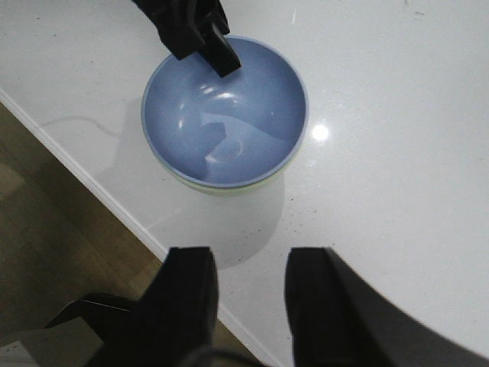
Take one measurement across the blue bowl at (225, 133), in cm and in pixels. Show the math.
True size ≈ 13.3 cm
Edge pixels: (147, 140), (304, 91)
Size in pixels = √((304 - 147)² + (140 - 91)²) = 164 px
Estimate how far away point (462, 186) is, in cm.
35.5
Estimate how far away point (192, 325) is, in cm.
7.7
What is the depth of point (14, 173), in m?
1.175
